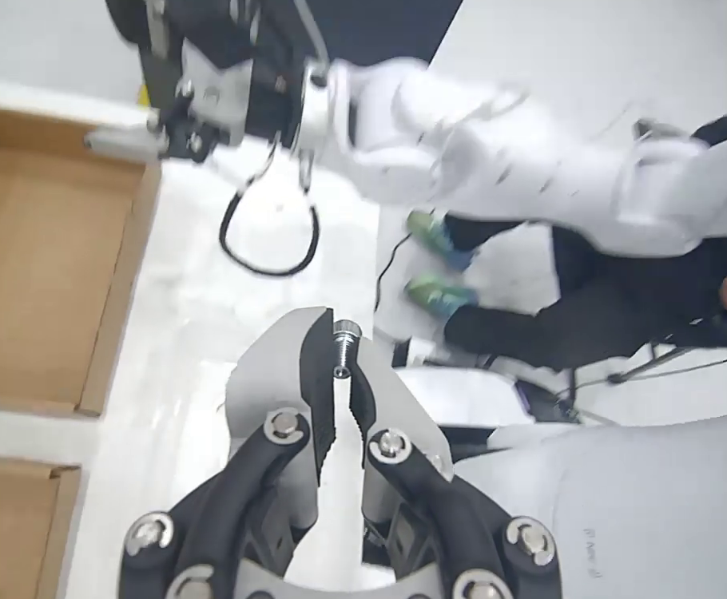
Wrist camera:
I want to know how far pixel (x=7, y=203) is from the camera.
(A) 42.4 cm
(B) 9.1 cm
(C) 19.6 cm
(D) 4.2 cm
(A)
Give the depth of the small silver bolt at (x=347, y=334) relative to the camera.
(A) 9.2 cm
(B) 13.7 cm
(B)
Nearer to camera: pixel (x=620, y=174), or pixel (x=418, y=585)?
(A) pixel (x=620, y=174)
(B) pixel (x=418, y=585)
(B)
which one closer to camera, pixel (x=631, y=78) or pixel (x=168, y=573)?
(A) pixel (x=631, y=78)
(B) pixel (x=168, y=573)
(B)
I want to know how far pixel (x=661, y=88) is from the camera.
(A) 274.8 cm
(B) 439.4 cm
(A)
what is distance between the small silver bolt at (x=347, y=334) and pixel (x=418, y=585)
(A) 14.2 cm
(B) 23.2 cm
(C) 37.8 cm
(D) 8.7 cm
(D)
